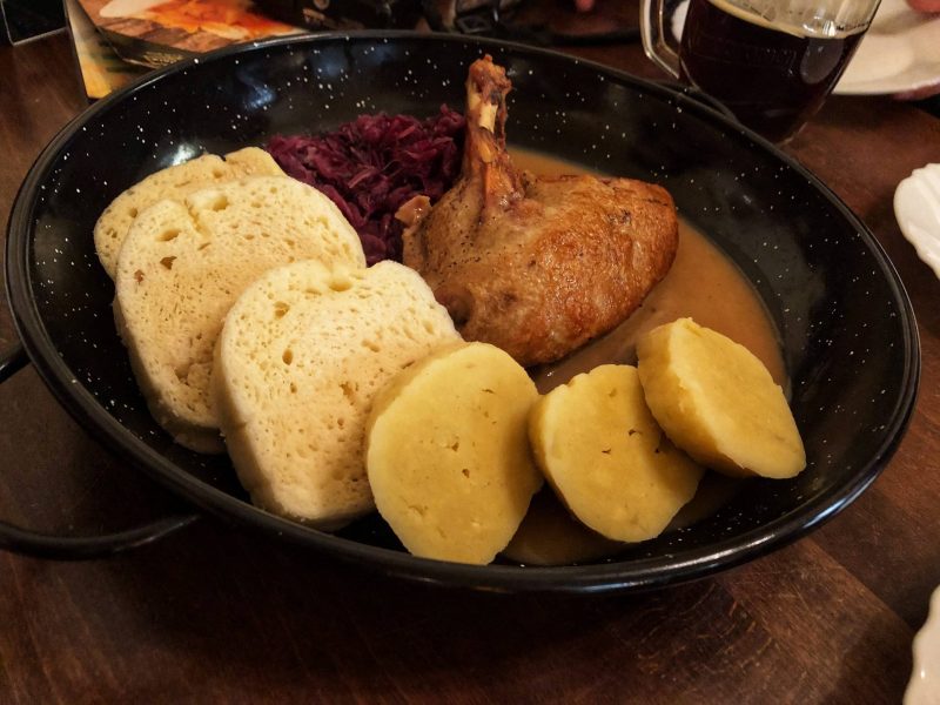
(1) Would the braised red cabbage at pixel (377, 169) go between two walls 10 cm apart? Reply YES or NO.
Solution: YES
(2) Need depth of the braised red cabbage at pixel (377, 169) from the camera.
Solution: 49.0 cm
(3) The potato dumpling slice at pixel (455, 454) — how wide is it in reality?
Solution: 4.8 cm
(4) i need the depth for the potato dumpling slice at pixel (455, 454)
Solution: 34.6 cm
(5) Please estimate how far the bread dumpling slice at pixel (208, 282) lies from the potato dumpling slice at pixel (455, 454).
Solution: 10.9 cm
